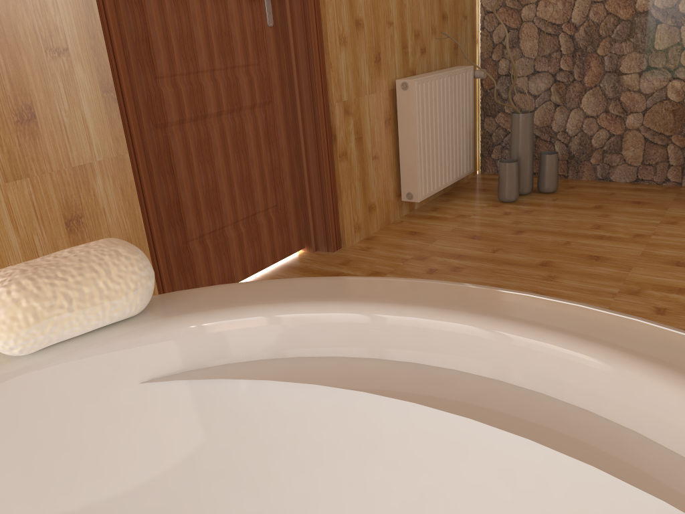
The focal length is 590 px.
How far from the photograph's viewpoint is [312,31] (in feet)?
7.79

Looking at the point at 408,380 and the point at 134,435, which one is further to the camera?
the point at 134,435

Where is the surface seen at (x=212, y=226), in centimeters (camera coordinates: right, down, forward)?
(-50, -12, 226)

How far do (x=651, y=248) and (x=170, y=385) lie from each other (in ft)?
7.72

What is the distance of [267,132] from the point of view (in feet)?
8.01

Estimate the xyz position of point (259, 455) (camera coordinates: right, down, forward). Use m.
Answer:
(-0.09, 0.21, 0.62)

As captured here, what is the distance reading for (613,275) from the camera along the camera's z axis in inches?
87.7

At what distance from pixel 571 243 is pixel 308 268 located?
1.14m

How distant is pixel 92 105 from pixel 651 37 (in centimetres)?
277

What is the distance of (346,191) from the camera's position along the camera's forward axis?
8.80 feet

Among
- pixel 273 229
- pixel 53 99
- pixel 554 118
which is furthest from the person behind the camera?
pixel 554 118

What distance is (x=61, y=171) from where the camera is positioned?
159cm

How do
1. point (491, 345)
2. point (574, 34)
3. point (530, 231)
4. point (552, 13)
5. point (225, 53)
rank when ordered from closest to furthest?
point (491, 345), point (225, 53), point (530, 231), point (552, 13), point (574, 34)

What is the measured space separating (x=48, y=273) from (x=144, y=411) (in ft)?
0.54

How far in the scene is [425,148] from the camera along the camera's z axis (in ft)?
9.75

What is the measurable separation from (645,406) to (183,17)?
1987 millimetres

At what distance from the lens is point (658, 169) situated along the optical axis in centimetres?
323

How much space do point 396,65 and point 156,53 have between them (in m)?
1.29

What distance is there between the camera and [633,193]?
10.4 feet

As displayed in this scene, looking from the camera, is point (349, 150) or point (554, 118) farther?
point (554, 118)

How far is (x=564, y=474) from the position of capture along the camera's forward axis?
501mm

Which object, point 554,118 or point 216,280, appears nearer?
point 216,280

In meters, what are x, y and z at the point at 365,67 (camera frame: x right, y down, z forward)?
(0.10, -0.85, 2.66)
